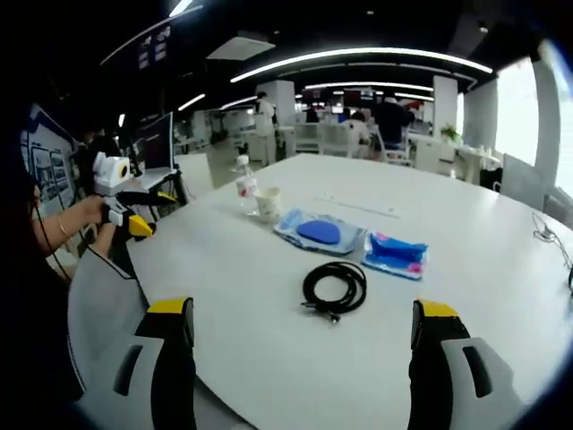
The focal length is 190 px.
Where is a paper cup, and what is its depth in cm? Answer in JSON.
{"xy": [265, 199], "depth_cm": 47.2}
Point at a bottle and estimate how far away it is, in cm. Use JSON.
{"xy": [245, 181], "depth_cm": 50.6}
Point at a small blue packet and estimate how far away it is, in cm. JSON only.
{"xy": [397, 257], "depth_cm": 34.3}
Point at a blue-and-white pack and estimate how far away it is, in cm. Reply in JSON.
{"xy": [351, 233], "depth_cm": 43.1}
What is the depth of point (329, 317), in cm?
26.5
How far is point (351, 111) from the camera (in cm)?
288.3
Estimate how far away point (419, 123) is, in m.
4.150
